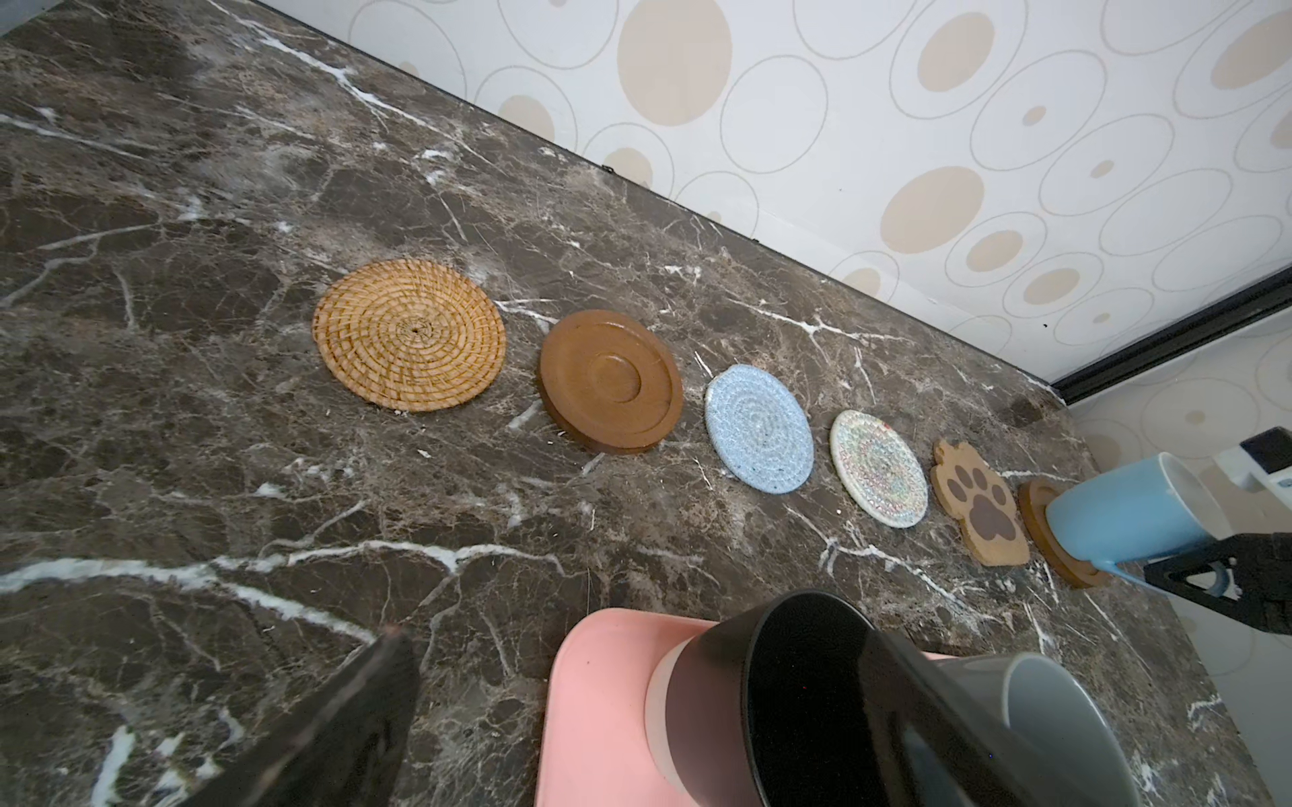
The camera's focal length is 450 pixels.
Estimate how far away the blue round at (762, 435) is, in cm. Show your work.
Real size ≈ 10.4 cm
Endpoints: (721, 373), (797, 487)
Size in pixels = √((797 - 721)² + (487 - 373)²) = 137 px
Distance = focal length · real size / size in pixels = 450 · 10.4 / 137 = 34.2 cm
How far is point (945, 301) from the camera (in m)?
0.623
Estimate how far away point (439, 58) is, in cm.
42.0
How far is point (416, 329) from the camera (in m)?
0.283
